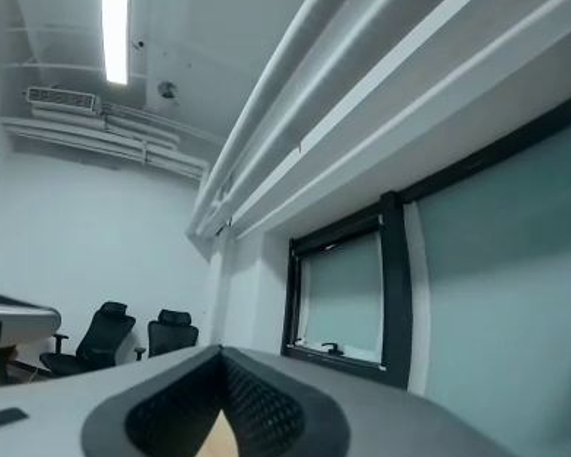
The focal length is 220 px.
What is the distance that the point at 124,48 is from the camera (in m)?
1.130

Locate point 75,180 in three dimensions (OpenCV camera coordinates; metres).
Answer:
(-2.582, -0.674, 1.942)

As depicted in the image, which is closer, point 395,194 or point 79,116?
point 395,194

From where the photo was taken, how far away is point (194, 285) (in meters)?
2.404

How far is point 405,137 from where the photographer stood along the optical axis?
0.871 metres

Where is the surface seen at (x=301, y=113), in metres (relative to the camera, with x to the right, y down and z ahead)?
(0.091, -0.531, 0.981)

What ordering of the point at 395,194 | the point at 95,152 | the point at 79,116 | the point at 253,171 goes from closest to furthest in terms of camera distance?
the point at 395,194, the point at 253,171, the point at 79,116, the point at 95,152

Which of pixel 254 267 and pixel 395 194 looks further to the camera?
pixel 254 267

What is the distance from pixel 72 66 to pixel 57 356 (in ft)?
9.553

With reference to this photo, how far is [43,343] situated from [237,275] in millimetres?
2339

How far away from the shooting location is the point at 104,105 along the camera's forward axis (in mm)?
1857

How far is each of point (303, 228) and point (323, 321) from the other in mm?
699

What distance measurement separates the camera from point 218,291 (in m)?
2.109

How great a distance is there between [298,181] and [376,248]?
64.7cm

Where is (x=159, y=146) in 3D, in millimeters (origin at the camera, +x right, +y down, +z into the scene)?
(-1428, -1000, 2228)

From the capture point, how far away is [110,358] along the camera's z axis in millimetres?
1391

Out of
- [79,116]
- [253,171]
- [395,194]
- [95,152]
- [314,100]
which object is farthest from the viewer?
[95,152]

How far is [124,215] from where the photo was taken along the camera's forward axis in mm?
2197

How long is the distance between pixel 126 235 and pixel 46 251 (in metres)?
1.002

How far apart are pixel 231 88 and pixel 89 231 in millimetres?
2299

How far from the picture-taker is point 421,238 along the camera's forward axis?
107.3 centimetres

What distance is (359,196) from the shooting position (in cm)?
126.0

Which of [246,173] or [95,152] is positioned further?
[95,152]
